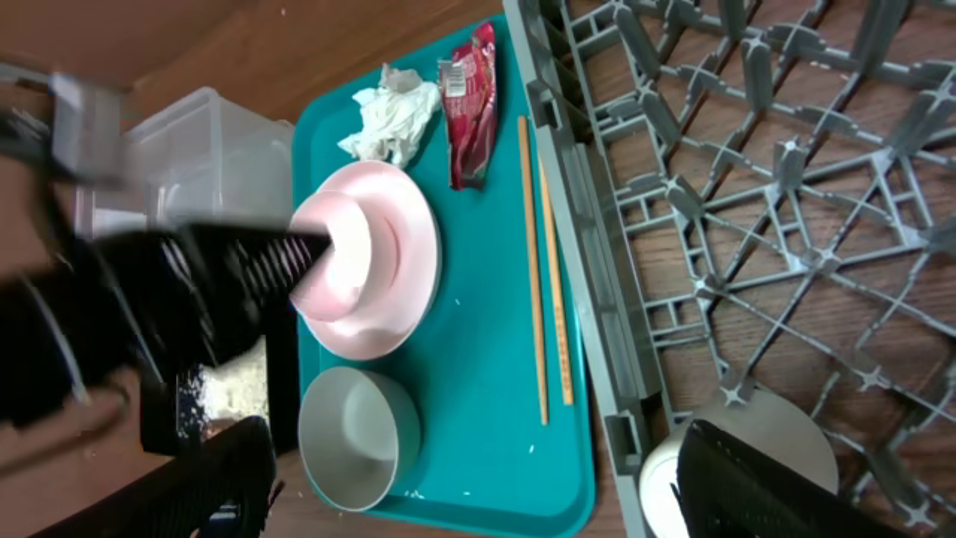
sideways move needed to align with the white bowl at x=360, y=428?
left by 11.0 cm

From the wrist camera view, how far is the smaller pink dish at x=350, y=278 from the fingertips?
approximately 34.4 cm

By how much should the gripper move forward to bring its tips level with the white bowl at x=360, y=428?
approximately 28.4 cm

